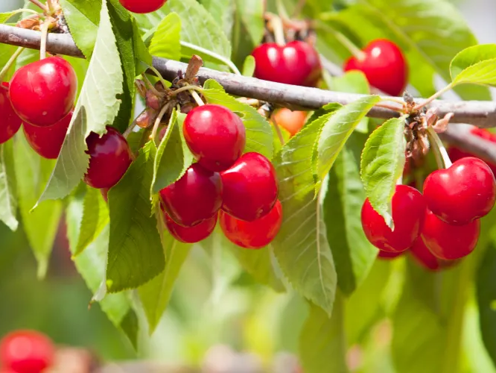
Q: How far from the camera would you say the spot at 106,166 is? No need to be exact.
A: 41 cm, roughly.
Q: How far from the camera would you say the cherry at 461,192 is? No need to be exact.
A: 41 cm, roughly.
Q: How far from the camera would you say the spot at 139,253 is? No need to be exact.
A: 43 cm, roughly.
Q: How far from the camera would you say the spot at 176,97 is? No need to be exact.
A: 43 cm, roughly.
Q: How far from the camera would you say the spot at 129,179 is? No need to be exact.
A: 42 cm, roughly.
